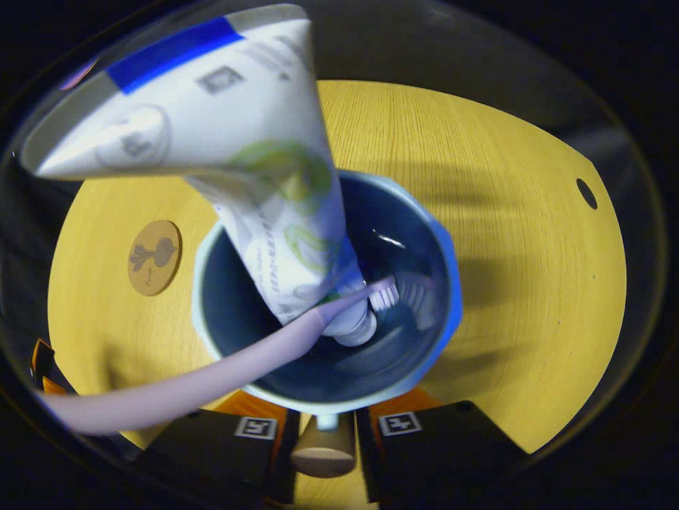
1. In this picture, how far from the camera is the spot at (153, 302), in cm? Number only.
15.6
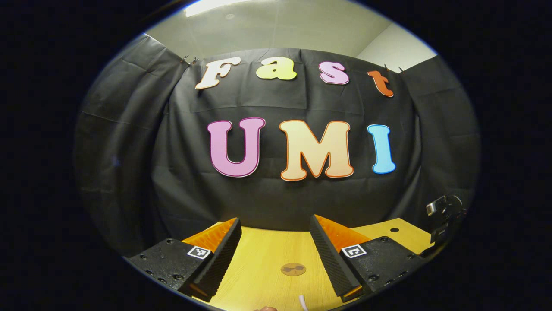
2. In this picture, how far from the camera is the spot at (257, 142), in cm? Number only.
59.8
